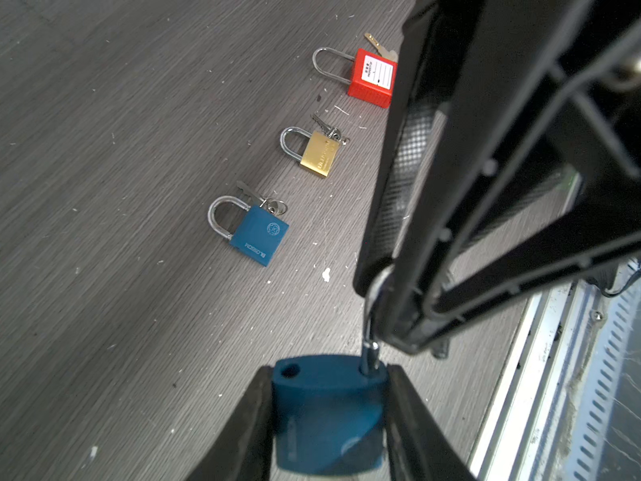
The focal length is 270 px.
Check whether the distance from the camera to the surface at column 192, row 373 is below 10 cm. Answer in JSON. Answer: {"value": false}
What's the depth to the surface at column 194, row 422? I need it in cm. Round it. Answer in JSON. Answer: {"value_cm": 20}
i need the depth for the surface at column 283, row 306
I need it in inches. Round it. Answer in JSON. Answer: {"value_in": 9}
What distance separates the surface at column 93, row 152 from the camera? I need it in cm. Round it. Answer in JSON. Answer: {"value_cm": 21}
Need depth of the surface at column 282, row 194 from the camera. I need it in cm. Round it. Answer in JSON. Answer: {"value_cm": 24}
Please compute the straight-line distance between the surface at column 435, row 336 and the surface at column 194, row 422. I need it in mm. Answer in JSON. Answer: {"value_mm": 203}
